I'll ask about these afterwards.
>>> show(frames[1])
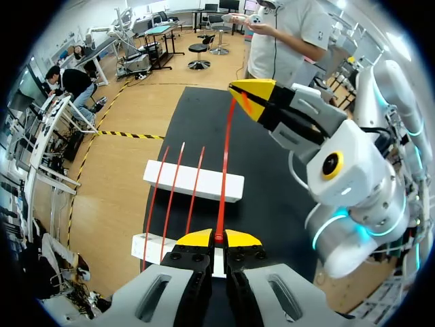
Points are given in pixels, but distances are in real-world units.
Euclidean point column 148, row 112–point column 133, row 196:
40 inches
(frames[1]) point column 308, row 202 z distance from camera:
19 inches
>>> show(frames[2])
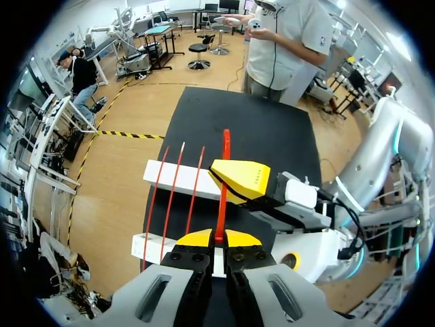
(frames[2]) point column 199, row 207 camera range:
18 inches
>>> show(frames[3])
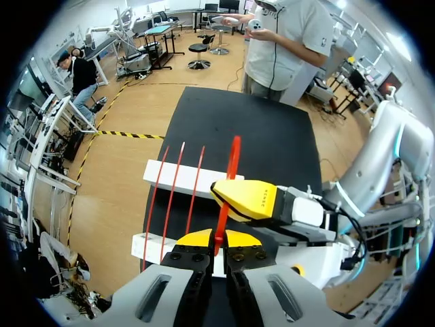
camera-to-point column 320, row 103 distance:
75 inches
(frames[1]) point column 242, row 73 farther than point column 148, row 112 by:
16 inches
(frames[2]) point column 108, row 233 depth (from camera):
39 inches
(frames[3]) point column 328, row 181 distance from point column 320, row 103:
68 inches
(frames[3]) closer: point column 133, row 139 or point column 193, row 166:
Point column 193, row 166
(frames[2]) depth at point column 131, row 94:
63 inches
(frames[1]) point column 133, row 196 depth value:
46 inches
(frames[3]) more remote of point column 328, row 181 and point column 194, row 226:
Point column 328, row 181
